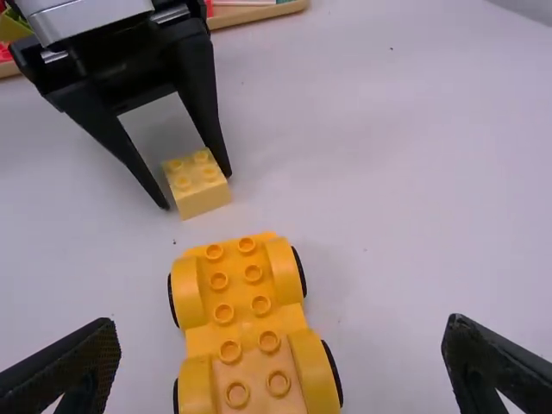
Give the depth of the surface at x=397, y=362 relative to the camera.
Around 15.2cm
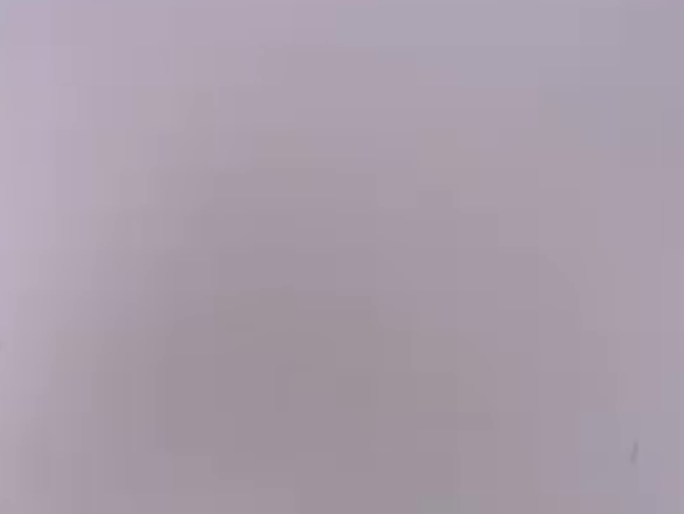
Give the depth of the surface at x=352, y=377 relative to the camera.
Around 24.4cm
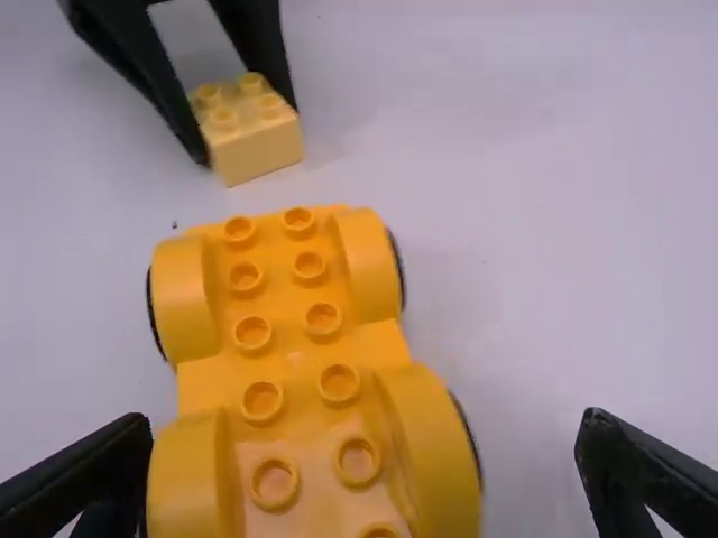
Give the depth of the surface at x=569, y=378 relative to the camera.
Around 11.8cm
